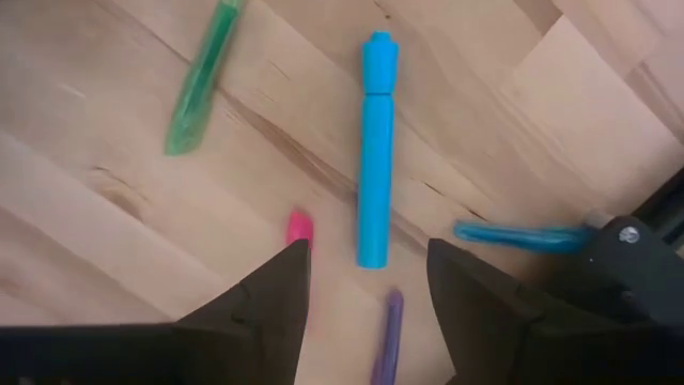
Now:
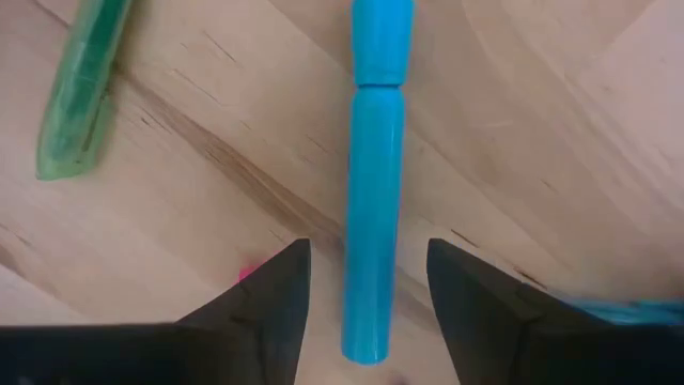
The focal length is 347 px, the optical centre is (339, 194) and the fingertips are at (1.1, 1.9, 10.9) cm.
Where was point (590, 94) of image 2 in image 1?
[507, 96]
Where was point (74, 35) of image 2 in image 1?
[193, 66]
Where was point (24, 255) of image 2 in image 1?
[144, 208]
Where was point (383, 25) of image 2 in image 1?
[382, 60]
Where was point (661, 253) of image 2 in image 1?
[557, 195]
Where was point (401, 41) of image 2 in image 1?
[393, 69]
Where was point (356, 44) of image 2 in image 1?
[366, 70]
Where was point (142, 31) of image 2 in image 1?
[231, 61]
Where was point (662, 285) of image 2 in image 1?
[560, 215]
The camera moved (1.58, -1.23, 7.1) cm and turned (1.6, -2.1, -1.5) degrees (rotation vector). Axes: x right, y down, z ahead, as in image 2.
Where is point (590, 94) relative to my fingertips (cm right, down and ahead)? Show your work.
In image 1: (507, 96)
Lens distortion: small
Without the rotation = (507, 96) rotated by (-1.6, 2.1, 1.5) degrees = (524, 109)
Parallax in x = 524 − 590 = -66 px
Pixels from centre = 524 − 339 = 185 px
Depth = (focal length × move right − pixels from centre × move ahead) / parallax = (347 × 1.58 − 185 × 7.1) / (-66) = (548.26 − 1313.5) / (-66) = -765.24 / (-66) = 11.6 cm
Right of the camera = (x − centre x) × depth / focal length = (590 − 339) × 11.6 / 347 = 8.4 cm
Down from the camera = (y − centre y) × depth / focal length = (94 − 194) × 11.6 / 347 = -3.3 cm
From the fingertips = (right, down, depth) − fingertips = (8.4, -3.3, 11.6) − (1.1, 1.9, 10.9) = (7.3, -5.2, 0.7) cm
Between the fingers? no
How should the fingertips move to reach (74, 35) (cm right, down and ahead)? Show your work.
In image 1: (193, 66)
Lens distortion: small
Without the rotation = (193, 66) rotated by (-1.6, 2.1, 1.5) degrees = (212, 75)
Parallax in x = 212 − 74 = 138 px
Pixels from centre = 212 − 339 = -127 px
Depth = (focal length × move right − pixels from centre × move ahead) / parallax = (347 × 1.58 − (-127) × 7.1) / 138 = (548.26 − (-901.7)) / 138 = 1449.96 / 138 = 10.5 cm
Right of the camera = (x − centre x) × depth / focal length = (74 − 339) × 10.5 / 347 = -8.0 cm
Down from the camera = (y − centre y) × depth / focal length = (35 − 194) × 10.5 / 347 = -4.8 cm
From the fingertips = (right, down, depth) − fingertips = (-8.0, -4.8, 10.5) − (1.1, 1.9, 10.9) = (-9.1, -6.7, -0.4) cm
Between the fingers? no
